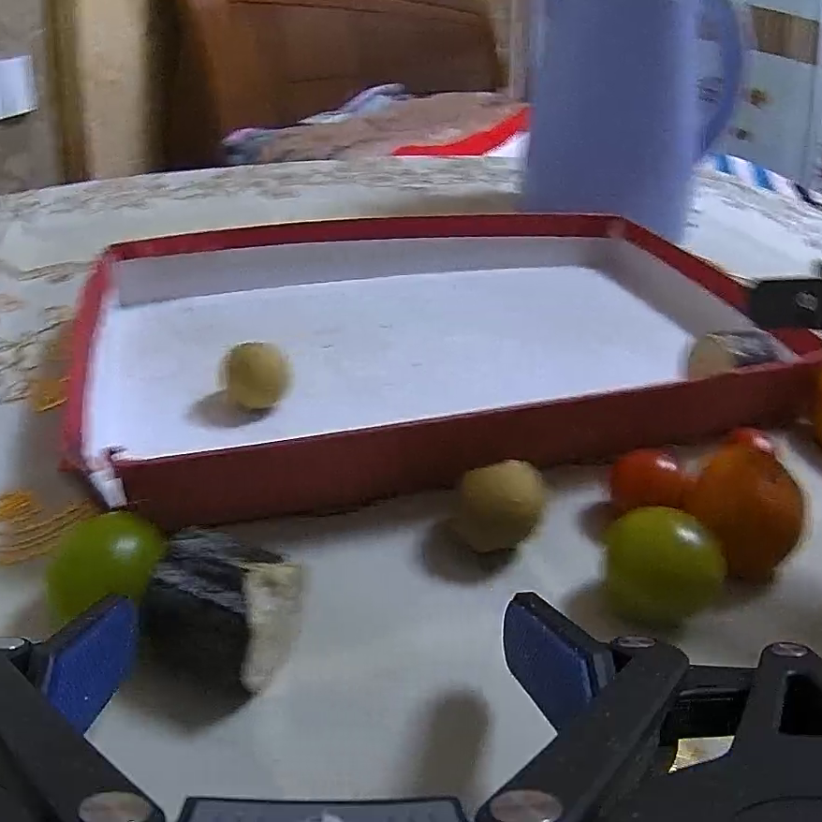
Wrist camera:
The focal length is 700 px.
**Moving the tray at (446, 347) horizontally to reach the green fruit at (664, 563): right or left?
a: right
b: left**
a

**In this photo, with respect to the green fruit at (664, 563), does the small round fruit at (503, 499) appear left or right?
a: right
b: left**
b

**The green fruit at (664, 563) is where the tray at (446, 347) needs to go. Does it have to move closer to the camera or farther from the camera?
a: farther
b: closer**
b

